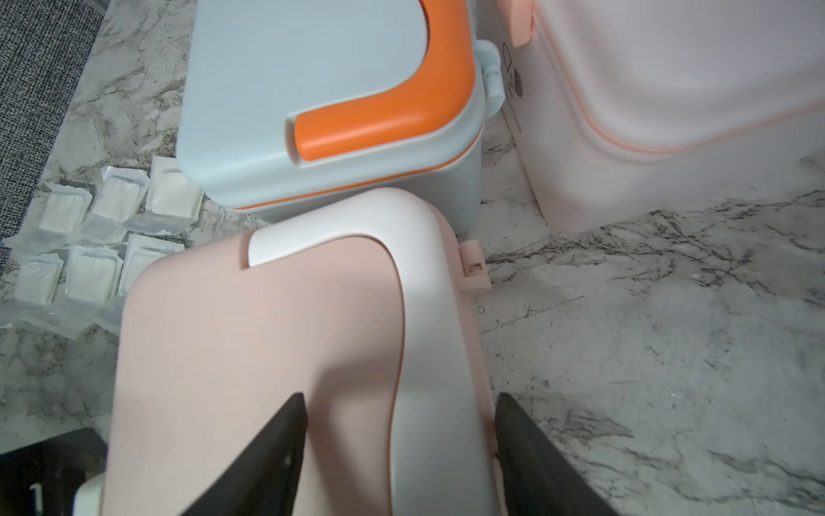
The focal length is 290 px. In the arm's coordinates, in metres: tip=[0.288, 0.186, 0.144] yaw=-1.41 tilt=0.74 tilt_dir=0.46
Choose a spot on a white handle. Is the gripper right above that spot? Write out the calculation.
White handle: pixel (419, 276)
Going straight down, the gripper lands at: (403, 415)
Gap right in the picture: about 0.008 m
Gap up in the picture: about 0.040 m
Picture right, in the arm's axes = (cos(yaw), sin(yaw)) = (cos(-1.41), sin(-1.41)) = (0.160, -0.987)
Picture up, in the arm's axes = (-sin(yaw), cos(yaw)) = (0.987, 0.160)
Move = gap right * picture right + gap up * picture up = 0.008 * (0.160, -0.987) + 0.040 * (0.987, 0.160) = (0.041, -0.001) m
New position = tip + move = (0.288, 0.186) + (0.041, -0.001) = (0.329, 0.185) m
Distance to move = sqrt(0.041^2 + (-0.001)^2) = 0.041 m
Lined up (within 0.02 m)? 0.041 >= 0.02, so no
